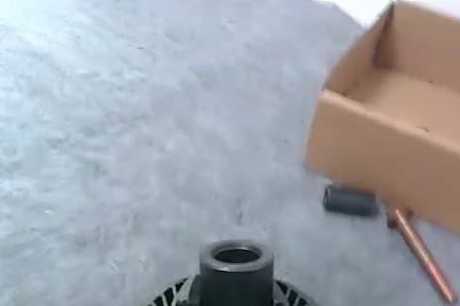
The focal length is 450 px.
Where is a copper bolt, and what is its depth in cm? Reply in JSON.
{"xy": [398, 217], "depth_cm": 32.1}
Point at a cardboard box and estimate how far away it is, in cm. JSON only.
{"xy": [445, 114], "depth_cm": 42.4}
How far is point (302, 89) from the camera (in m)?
0.42
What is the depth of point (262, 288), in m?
0.12
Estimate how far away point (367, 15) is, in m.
0.52
